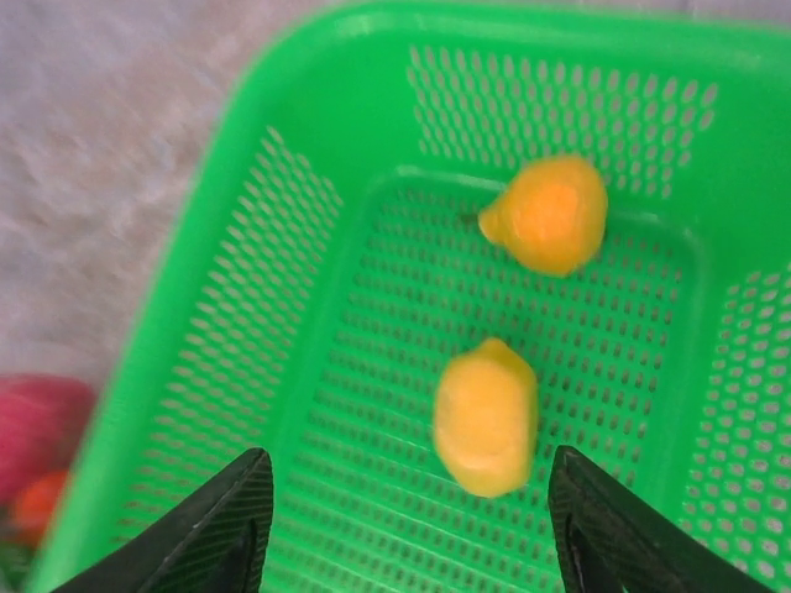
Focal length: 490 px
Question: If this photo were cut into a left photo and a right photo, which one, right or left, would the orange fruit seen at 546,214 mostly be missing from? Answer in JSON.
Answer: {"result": "left"}

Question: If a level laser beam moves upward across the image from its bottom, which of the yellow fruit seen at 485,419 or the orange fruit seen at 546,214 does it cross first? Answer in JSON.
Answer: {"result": "the yellow fruit"}

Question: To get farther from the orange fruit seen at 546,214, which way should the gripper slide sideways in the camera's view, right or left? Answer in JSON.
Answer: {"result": "left"}

